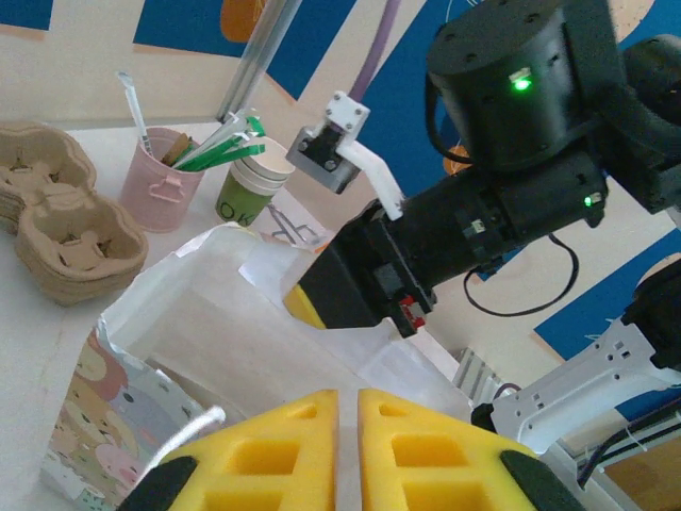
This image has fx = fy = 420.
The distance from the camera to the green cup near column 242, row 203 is 25.2 in.
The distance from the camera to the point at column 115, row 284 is 17.4 in.
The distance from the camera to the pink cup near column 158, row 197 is 21.4 in.
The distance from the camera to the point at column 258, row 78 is 35.2 in.
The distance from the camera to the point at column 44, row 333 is 16.6 in.
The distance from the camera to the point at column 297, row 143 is 9.5 in.
